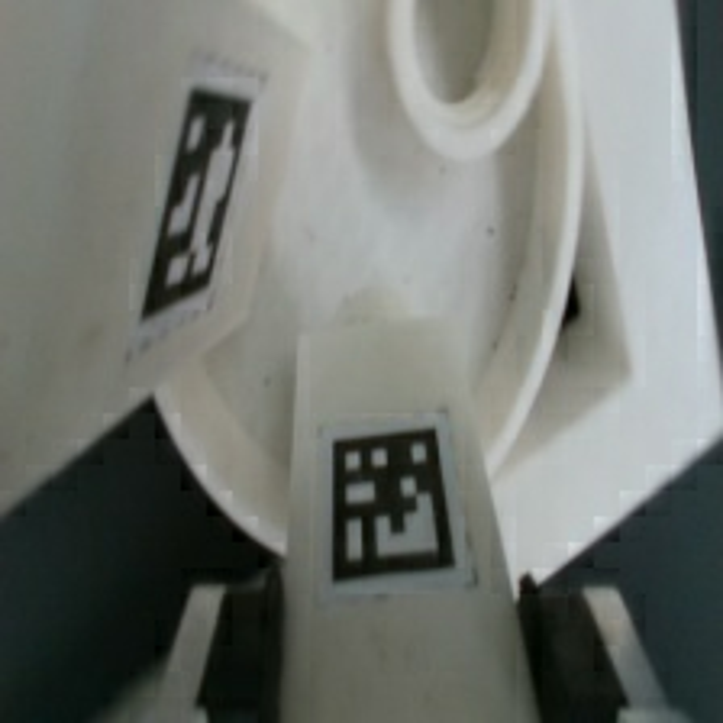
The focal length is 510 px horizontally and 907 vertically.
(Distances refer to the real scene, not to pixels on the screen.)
Euclidean distance the spot at pixel (695, 530) to the spot at pixel (359, 172): 127 mm
distance camera to the spot at pixel (695, 530): 164 mm
the spot at pixel (698, 327) depth (from camera): 122 mm
more remote of the spot at pixel (140, 459) and the spot at pixel (172, 424): The spot at pixel (140, 459)
estimated depth of the spot at pixel (379, 198): 133 mm
the spot at pixel (140, 459) to the spot at pixel (172, 424) straight line: 41 mm
distance from the spot at pixel (379, 198) to the spot at pixel (698, 327): 79 mm
the spot at pixel (705, 340) distance from lens: 123 mm
